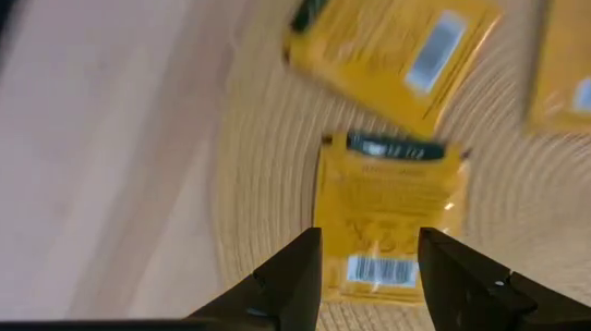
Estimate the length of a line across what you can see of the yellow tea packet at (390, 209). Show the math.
True size ≈ 7.2 cm
Opposite edges: (385, 302), (394, 140)
Size in pixels = √((394 - 385)² + (302 - 140)²) = 162 px
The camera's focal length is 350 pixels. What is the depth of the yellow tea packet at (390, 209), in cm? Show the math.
Depth = focal length × true size / size in pixels = 350 × 7.2 / 162 = 15.6 cm
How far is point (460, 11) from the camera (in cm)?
14.7
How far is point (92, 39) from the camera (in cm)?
15.3
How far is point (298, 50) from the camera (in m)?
0.149
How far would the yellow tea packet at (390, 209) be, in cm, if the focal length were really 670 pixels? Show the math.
Depth = focal length × true size / size in pixels = 670 × 7.2 / 162 = 29.8 cm
